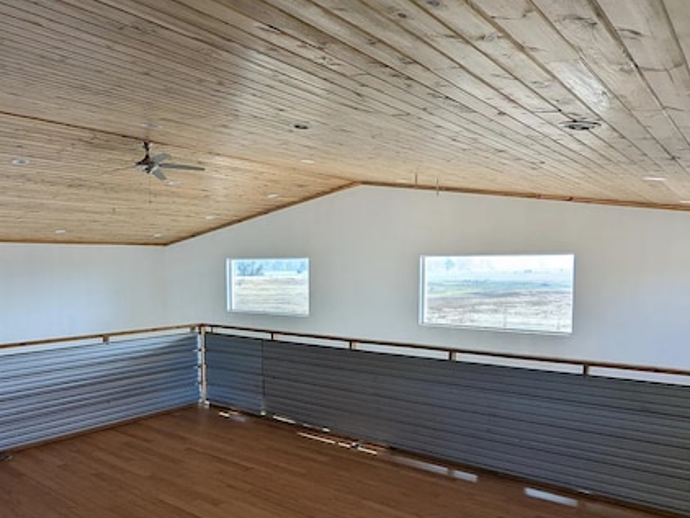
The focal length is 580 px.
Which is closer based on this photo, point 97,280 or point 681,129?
point 681,129

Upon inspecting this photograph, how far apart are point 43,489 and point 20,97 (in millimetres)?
2904

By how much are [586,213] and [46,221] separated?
7.25m

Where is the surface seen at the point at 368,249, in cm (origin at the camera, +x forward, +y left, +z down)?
(891, -34, -13)

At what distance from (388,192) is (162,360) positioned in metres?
4.13

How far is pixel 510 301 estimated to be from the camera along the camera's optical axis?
7776 mm

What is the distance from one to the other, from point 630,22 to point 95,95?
2.90 m

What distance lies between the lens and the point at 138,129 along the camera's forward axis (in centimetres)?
459

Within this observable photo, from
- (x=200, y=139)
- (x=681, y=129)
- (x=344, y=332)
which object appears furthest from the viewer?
(x=344, y=332)

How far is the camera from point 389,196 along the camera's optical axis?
8.69 metres

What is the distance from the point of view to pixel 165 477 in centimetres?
456

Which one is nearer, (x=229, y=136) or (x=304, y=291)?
(x=229, y=136)

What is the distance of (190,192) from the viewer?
25.3 feet

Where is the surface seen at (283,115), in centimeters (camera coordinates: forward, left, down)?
(364, 39, -88)

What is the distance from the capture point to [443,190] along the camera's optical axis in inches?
321

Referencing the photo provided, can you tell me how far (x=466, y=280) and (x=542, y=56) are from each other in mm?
6320

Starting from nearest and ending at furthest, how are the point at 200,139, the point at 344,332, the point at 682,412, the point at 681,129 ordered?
the point at 681,129 < the point at 682,412 < the point at 200,139 < the point at 344,332

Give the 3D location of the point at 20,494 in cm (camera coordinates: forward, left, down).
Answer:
(412, 248, 180)

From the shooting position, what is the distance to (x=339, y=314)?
923 centimetres

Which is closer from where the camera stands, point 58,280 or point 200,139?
point 200,139

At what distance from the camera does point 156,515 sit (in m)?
3.85

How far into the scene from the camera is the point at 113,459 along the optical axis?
4.93 m

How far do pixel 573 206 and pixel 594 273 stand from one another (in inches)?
33.3
